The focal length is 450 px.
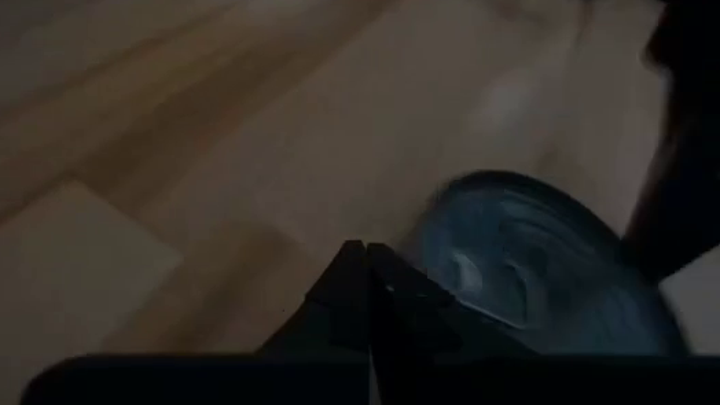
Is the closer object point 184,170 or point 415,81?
point 184,170

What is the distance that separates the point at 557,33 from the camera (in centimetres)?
31.7

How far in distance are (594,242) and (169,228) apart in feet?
0.42

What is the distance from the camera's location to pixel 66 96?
5.43 inches

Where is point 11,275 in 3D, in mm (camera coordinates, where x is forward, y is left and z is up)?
(103, 86, -18)

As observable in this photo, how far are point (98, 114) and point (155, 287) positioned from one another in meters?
0.07

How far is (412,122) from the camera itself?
0.20m

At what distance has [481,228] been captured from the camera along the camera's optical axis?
0.14m

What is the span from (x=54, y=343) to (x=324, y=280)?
6.9cm

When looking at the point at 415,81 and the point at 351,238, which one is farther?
the point at 415,81

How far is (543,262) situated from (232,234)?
3.72 inches

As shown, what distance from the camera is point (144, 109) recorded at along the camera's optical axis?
147mm

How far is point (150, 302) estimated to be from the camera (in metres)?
0.11

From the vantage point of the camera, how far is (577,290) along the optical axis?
0.14 meters

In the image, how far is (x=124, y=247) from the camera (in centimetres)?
11.8

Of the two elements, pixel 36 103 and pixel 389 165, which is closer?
pixel 36 103

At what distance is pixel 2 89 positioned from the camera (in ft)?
0.43

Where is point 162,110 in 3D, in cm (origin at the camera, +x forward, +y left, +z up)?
(15.0, 6.9, 3.2)

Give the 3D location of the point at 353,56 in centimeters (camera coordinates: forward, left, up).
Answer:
(21.1, 0.3, 7.0)

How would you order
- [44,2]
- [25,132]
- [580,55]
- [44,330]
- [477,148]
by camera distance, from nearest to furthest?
[44,330] < [25,132] < [44,2] < [477,148] < [580,55]

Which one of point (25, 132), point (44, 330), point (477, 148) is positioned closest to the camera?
point (44, 330)

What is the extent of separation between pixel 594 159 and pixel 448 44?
99 millimetres

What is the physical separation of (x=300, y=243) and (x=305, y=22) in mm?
124
